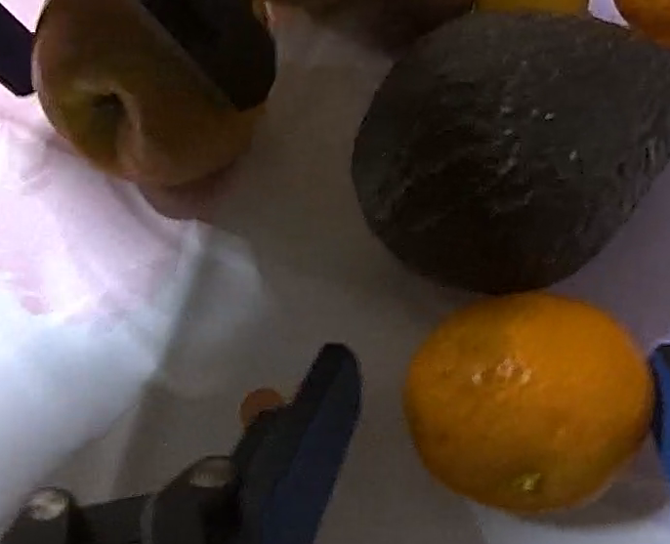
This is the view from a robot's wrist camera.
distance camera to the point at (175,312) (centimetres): 15.7
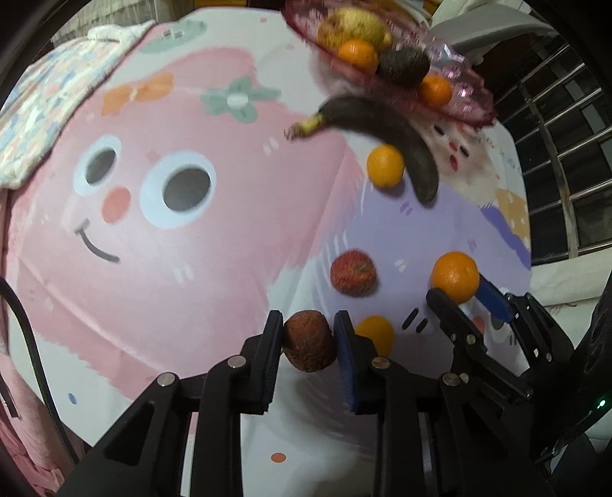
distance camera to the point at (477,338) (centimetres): 11.2
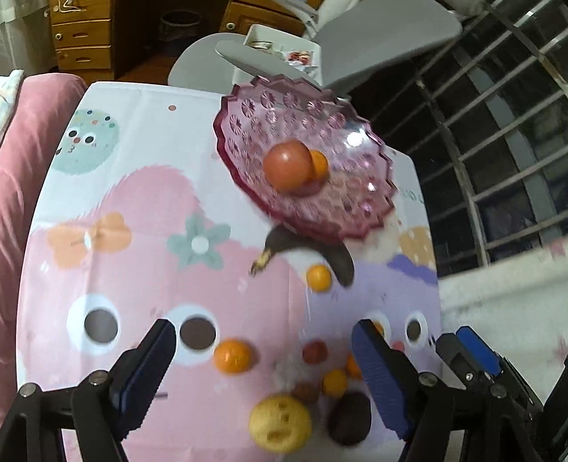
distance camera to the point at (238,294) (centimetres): 30.7
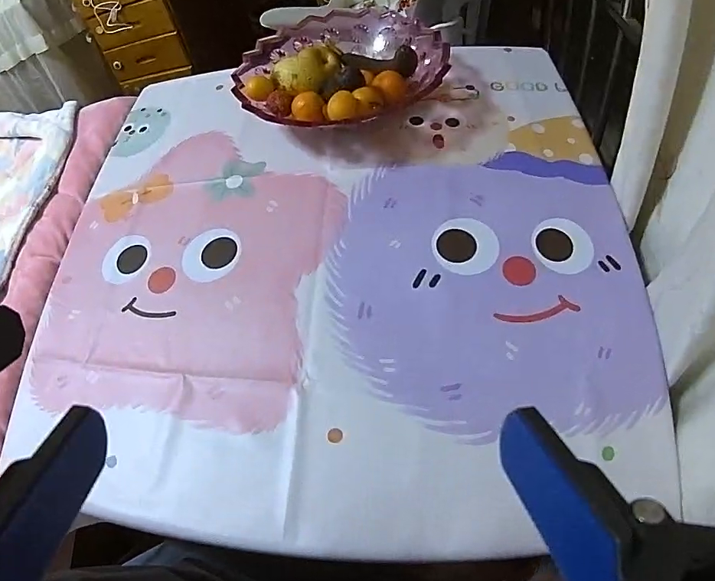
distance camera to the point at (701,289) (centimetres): 29.0
